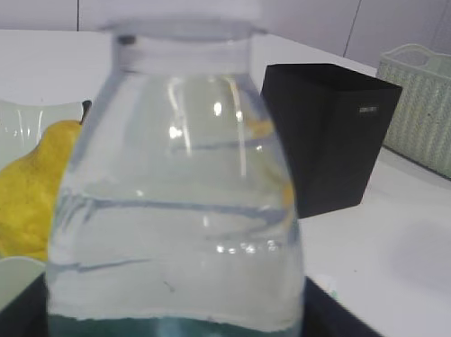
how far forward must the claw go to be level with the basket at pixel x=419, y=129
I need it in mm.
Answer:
353 millimetres from the fingertips.
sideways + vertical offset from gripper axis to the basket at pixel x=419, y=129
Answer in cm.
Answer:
Go 26.0 centimetres right and 3.5 centimetres down.
